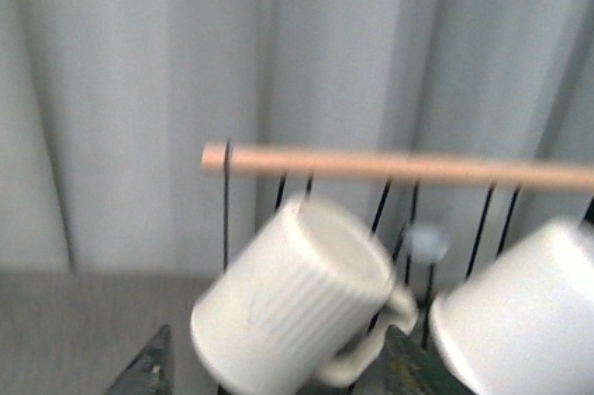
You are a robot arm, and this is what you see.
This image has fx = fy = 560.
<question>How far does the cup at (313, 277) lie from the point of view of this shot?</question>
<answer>27.6cm</answer>
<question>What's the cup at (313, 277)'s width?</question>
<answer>12.1cm</answer>
